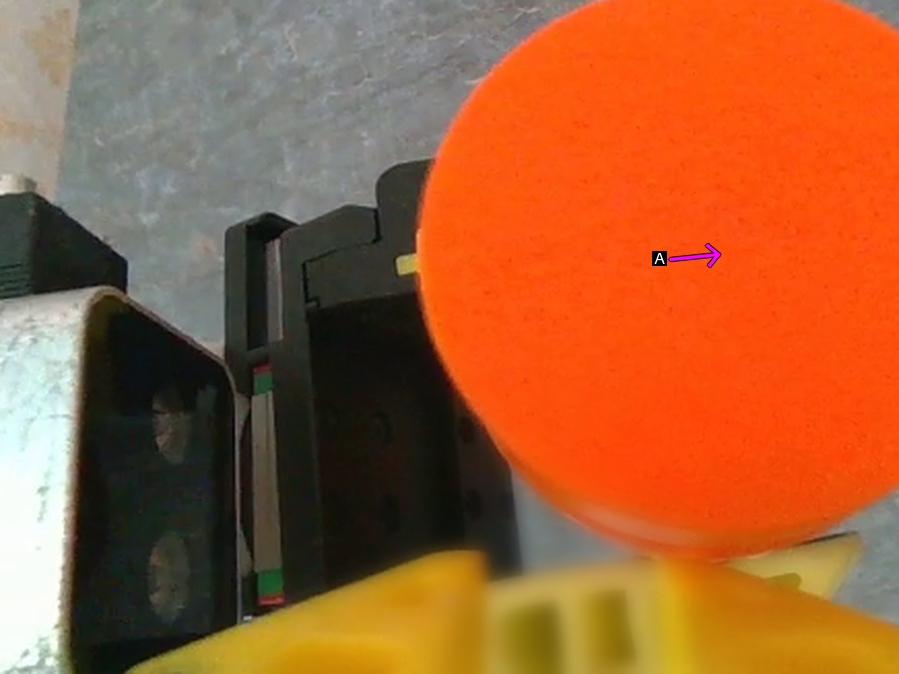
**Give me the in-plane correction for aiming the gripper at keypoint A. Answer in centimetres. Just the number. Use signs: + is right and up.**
(+1.1, +4.7)

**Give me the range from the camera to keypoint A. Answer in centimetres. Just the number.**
6.4

